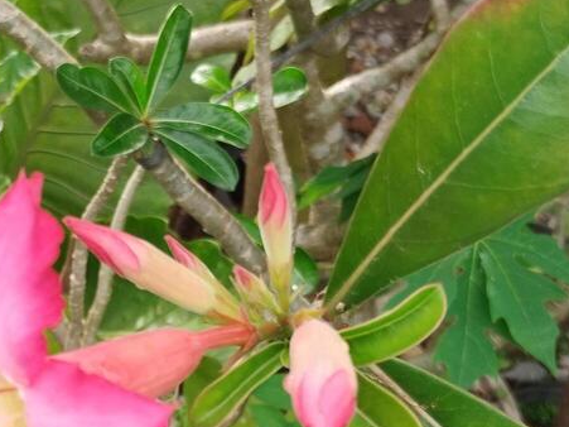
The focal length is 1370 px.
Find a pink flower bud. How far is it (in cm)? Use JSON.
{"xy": [155, 269], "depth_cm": 24.6}
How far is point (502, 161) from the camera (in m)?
0.252
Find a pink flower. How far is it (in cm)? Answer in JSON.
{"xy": [10, 418], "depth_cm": 25.3}
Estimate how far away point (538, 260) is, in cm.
36.7
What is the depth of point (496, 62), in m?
0.245
